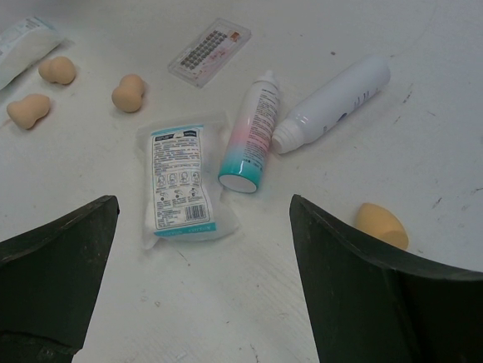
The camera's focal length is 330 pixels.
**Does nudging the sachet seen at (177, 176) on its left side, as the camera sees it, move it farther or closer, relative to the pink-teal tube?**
closer

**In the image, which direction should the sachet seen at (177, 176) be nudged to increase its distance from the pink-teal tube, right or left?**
left

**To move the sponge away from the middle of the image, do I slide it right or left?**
right

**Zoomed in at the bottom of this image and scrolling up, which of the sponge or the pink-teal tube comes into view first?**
the sponge

